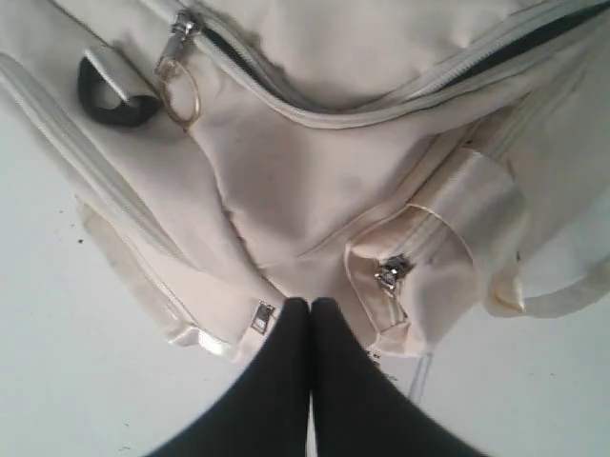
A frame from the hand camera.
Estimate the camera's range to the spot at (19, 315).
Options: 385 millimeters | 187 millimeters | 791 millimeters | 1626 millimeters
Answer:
385 millimeters
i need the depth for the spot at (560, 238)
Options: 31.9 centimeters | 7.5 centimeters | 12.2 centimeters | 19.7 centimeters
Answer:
31.9 centimeters
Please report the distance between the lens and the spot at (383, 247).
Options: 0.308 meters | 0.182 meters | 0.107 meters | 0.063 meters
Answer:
0.182 meters
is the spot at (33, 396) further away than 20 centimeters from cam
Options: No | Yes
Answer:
Yes
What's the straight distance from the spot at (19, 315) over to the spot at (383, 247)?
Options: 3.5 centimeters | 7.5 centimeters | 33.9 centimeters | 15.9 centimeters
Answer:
33.9 centimeters
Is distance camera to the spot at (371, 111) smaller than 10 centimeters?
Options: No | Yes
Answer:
No
